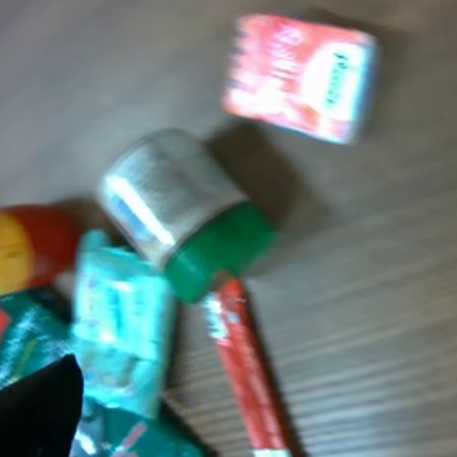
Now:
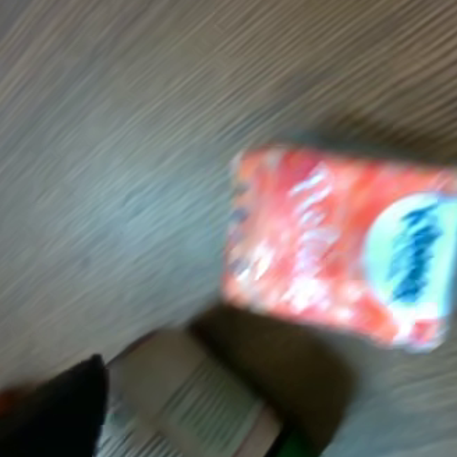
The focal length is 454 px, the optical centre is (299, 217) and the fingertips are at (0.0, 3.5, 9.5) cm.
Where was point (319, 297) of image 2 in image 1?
[280, 103]
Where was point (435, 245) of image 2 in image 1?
[346, 74]
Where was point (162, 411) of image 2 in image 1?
[181, 160]
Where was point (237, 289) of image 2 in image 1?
[234, 98]
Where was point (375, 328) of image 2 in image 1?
[310, 124]
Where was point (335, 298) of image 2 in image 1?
[288, 104]
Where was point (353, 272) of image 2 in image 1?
[300, 87]
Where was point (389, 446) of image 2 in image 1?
[317, 228]
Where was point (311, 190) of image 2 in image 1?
[283, 37]
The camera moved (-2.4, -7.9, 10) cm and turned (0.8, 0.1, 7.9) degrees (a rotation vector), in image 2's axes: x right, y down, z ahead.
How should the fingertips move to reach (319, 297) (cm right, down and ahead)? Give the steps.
Match in image 1: (280, 103)
Lens distortion: small
With the camera's turn undone = (280, 103) rotated by (-0.8, -0.1, -7.9) degrees = (264, 113)
Disparity in y = 113 - 297 = -184 px
Pixels from centre = 113 - 217 = -104 px
Depth = (focal length * move down - pixels from centre * move ahead) / disparity = (454 * (-7.9) - (-104) * 10) / (-184) = (-3586.6 - (-1040)) / (-184) = -2546.6 / (-184) = 13.8 cm
Right of the camera = (x - centre x) * depth / focal length = (319 - 299) * 13.8 / 454 = 0.6 cm
Down from the camera = (y - centre y) * depth / focal length = (297 - 217) * 13.8 / 454 = 2.4 cm
Offset = (right, down, depth) - fingertips = (0.6, 2.4, 13.8) - (0.0, 3.5, 9.5) = (0.6, -1.1, 4.3) cm
Between the fingers? no
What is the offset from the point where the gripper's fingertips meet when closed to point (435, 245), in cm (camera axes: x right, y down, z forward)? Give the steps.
Match in image 1: (346, 74)
Lens distortion: small
With the camera's turn undone = (346, 74) rotated by (-0.8, -0.1, -7.9) degrees = (325, 76)
Disparity in y = 76 - 245 = -169 px
Pixels from centre = 76 - 217 = -141 px
Depth = (focal length * move down - pixels from centre * move ahead) / disparity = (454 * (-7.9) - (-141) * 10) / (-169) = (-3586.6 - (-1410)) / (-169) = -2176.6 / (-169) = 12.9 cm
Right of the camera = (x - centre x) * depth / focal length = (435 - 299) * 12.9 / 454 = 3.9 cm
Down from the camera = (y - centre y) * depth / focal length = (245 - 217) * 12.9 / 454 = 0.8 cm
Offset = (right, down, depth) - fingertips = (3.9, 0.8, 12.9) - (0.0, 3.5, 9.5) = (3.9, -2.7, 3.4) cm
Between the fingers? no
